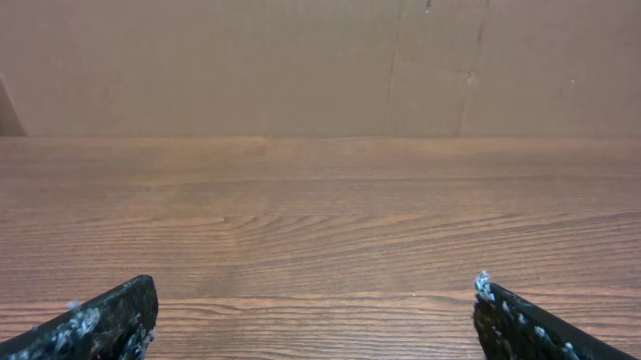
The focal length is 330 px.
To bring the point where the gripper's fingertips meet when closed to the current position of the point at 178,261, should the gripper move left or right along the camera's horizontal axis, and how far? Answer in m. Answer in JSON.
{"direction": "left", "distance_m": 0.146}

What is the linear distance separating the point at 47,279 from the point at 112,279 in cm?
6.2

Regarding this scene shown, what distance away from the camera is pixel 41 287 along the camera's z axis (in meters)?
0.301

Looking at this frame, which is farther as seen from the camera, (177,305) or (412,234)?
(412,234)

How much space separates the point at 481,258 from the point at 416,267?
0.075 metres

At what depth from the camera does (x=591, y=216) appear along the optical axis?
411mm

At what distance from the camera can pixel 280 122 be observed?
60.6cm

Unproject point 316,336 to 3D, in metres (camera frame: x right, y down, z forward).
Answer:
(-0.004, 0.127, 0.264)

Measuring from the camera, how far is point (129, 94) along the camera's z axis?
566 mm

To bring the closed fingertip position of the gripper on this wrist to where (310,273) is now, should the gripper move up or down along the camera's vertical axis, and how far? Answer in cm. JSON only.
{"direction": "down", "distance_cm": 5.8}

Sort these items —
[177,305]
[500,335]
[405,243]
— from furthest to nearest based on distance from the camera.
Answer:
1. [405,243]
2. [177,305]
3. [500,335]

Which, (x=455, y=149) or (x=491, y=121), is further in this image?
(x=491, y=121)

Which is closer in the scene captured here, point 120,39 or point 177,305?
point 177,305

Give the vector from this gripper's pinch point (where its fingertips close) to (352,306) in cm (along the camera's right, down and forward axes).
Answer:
(2.8, 7.9, 19.5)

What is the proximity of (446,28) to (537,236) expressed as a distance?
0.362 m

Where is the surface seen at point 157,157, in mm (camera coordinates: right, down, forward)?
(-271, -38, 535)

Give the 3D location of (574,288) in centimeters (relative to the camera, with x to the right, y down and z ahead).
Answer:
(24.3, 10.4, 31.0)

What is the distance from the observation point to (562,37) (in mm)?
556

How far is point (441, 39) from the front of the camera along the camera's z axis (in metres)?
0.549

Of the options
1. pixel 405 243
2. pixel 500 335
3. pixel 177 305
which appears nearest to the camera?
pixel 500 335

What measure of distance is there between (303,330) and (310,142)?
0.378 m

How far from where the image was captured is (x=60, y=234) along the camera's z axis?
1.202 ft

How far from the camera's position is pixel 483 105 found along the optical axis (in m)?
0.610

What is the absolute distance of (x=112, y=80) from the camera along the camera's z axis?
55.2cm

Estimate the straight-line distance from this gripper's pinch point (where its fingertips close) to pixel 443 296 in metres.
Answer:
0.246

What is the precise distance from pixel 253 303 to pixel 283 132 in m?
0.383

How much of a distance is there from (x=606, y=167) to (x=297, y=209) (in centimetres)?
51.5
